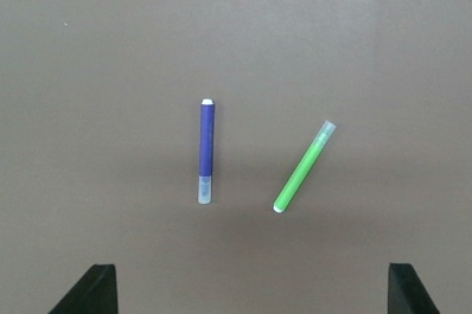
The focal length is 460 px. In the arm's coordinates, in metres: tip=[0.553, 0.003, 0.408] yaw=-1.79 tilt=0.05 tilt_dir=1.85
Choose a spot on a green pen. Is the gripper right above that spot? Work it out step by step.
Green pen: at (304, 166)
Where the gripper would land: (289, 113)
Error right in the image ≈ 0.017 m
Error up in the image ≈ -0.065 m
Image right, in the arm's axes = (cos(yaw), sin(yaw)) = (cos(-1.79), sin(-1.79)) = (-0.217, -0.976)
Image up, in the arm's axes = (-sin(yaw), cos(yaw)) = (0.976, -0.217)
Move = error right × image right + error up × image up = 0.017 × (-0.217, -0.976) + (-0.065) × (0.976, -0.217) = (-0.067, -0.002) m
Target = tip + move = (0.553, 0.003) + (-0.067, -0.002) = (0.486, 0.001) m
Distance to move = √((-0.067)² + (-0.002)²) = 0.067 m
Lined up (within 0.02 m)? 0.067 ≥ 0.02, so no
